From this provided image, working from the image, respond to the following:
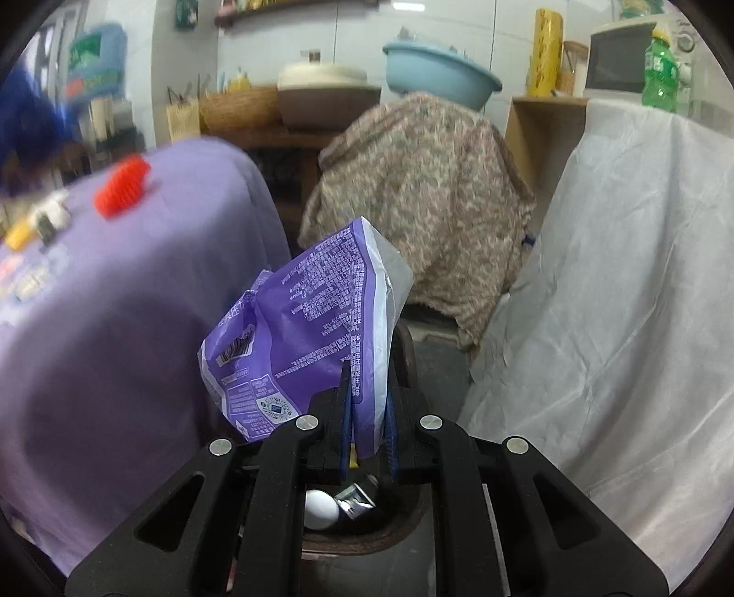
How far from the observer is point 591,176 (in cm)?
28.2

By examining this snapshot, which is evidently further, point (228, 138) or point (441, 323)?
point (441, 323)

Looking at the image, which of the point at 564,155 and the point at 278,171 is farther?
the point at 278,171

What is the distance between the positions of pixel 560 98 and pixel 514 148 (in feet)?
1.538

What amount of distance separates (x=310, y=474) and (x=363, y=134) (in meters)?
0.659

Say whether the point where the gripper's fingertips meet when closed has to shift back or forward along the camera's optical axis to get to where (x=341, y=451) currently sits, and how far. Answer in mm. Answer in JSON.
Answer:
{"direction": "back", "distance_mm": 62}

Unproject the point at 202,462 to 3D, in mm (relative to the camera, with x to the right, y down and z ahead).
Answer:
(-41, 42, 53)

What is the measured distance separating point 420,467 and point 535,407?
0.373 meters

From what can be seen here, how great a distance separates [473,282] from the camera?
746mm

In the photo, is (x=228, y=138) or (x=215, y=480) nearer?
(x=215, y=480)

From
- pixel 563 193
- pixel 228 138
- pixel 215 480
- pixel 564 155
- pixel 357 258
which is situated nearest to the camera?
pixel 215 480

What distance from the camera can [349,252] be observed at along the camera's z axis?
4.85 inches

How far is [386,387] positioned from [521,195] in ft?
2.475

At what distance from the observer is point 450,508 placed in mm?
44

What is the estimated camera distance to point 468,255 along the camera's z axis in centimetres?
70.5

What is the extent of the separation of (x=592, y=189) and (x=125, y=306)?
20.56 inches

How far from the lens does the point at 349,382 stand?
4.03 inches

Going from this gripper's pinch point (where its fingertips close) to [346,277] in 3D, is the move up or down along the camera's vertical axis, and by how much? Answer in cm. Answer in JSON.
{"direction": "up", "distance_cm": 4.5}

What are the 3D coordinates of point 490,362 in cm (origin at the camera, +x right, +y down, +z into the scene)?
(29.1, 15.6, 61.2)

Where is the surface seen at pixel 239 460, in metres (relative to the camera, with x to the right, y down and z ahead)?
(-0.034, 0.044, 0.061)

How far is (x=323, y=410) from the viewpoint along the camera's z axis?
85mm

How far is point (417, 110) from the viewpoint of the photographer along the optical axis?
0.521 meters

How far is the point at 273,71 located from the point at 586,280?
4.171 feet

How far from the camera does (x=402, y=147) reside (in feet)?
1.880

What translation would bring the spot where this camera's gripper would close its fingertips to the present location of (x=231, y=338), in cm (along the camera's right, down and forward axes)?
(-7.6, -1.4, 1.2)

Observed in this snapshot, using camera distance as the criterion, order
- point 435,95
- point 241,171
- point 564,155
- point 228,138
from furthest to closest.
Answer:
point 564,155 > point 228,138 > point 435,95 > point 241,171

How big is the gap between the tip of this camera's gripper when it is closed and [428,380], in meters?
0.824
